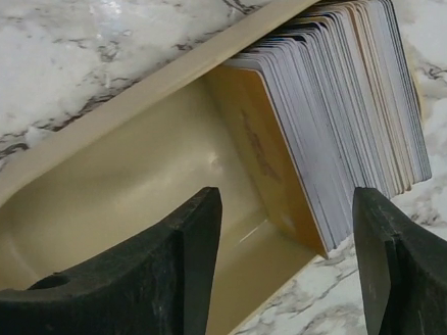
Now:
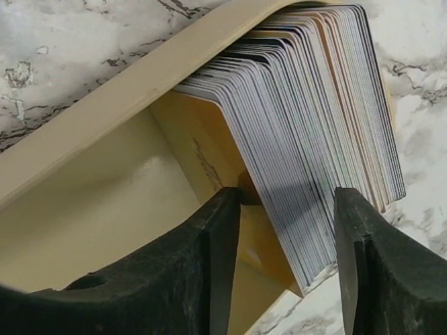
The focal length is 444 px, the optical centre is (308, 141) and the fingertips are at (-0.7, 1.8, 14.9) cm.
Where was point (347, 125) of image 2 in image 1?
[375, 102]
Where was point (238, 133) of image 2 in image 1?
[277, 100]
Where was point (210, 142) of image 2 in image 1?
[255, 112]
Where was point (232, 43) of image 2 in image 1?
[277, 27]
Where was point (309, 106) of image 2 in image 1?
[341, 82]
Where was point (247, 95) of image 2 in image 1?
[286, 67]
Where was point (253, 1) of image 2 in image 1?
out of view
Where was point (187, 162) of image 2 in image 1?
[235, 133]
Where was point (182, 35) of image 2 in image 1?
[237, 25]
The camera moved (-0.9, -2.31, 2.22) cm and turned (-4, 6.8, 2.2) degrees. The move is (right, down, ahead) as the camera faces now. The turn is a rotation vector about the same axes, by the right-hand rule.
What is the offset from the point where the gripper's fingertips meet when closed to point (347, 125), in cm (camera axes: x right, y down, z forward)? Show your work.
In image 1: (375, 102)
Lens distortion: small
Corrected for the turn = (375, 102) rotated by (4, -6.8, -2.2) degrees = (320, 70)
Shift in y = 70 − 125 = -55 px
Pixels from centre = 70 − 141 = -71 px
Depth = (focal length × move down − pixels from centre × move ahead) ÷ shift = (444 × (-2.31) − (-71) × 2.22) ÷ (-55) = (-1025.64 − (-157.62)) ÷ (-55) = -868.02 ÷ (-55) = 15.8 cm
Right of the camera = (x − centre x) × depth ÷ focal length = (347 − 308) × 15.8 ÷ 444 = 1.4 cm
Down from the camera = (y − centre y) × depth ÷ focal length = (125 − 141) × 15.8 ÷ 444 = -0.6 cm
From the fingertips = (right, down, depth) − fingertips = (1.4, -0.6, 15.8) − (-0.7, 1.8, 14.9) = (2.1, -2.4, 0.9) cm
Between the fingers? no
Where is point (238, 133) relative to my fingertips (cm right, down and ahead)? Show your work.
In image 1: (277, 100)
Lens distortion: small
Corrected for the turn = (277, 100) rotated by (4, -6.8, -2.2) degrees = (221, 70)
Shift in y = 70 − 133 = -63 px
Pixels from centre = 70 − 141 = -71 px
Depth = (focal length × move down − pixels from centre × move ahead) ÷ shift = (444 × (-2.31) − (-71) × 2.22) ÷ (-63) = (-1025.64 − (-157.62)) ÷ (-63) = -868.02 ÷ (-63) = 13.8 cm
Right of the camera = (x − centre x) × depth ÷ focal length = (238 − 308) × 13.8 ÷ 444 = -2.2 cm
Down from the camera = (y − centre y) × depth ÷ focal length = (133 − 141) × 13.8 ÷ 444 = -0.2 cm
From the fingertips = (right, down, depth) − fingertips = (-2.2, -0.2, 13.8) − (-0.7, 1.8, 14.9) = (-1.5, -2.0, -1.1) cm
Between the fingers? no
